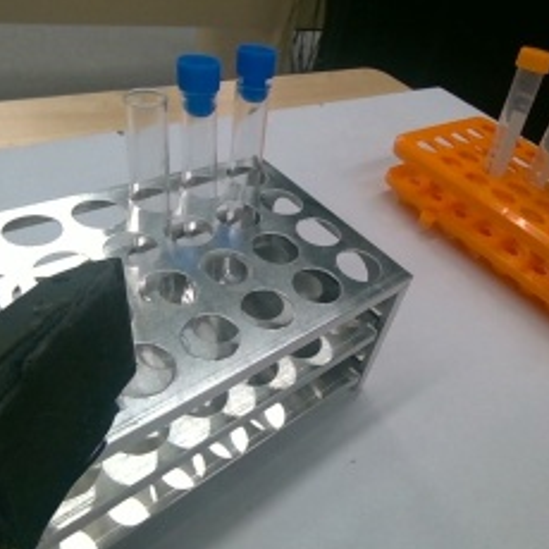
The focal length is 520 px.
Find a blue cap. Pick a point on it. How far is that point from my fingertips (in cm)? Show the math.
Where the fingertips would meet: pixel (375, 276), depth: about 11.2 cm
Blue cap: pixel (196, 68), depth: about 18.6 cm
Ahead = object depth - fingertip depth = 18.6 - 11.2 = 7.4 cm
Right of the fingertips: about -5.7 cm
Down from the fingertips: about -7.4 cm
Straight-line distance = sqrt(ahead^2 + right^2 + down^2) = sqrt(7.4^2 + (-5.7)^2 + (-7.4)^2) = 11.9 cm
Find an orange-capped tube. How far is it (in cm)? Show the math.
Location: (535, 60)
Edge pixels: (489, 168), (539, 50)
Size in the image = sqrt((539 - 489)^2 + (168 - 50)^2) = 128 px
Physical size: about 7.9 cm
Depth = focal length * physical size / size in the image = 520 * 7.9 / 128 = 32.1 cm
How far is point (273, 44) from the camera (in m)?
1.786
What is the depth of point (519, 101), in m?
0.333
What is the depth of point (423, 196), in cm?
37.2
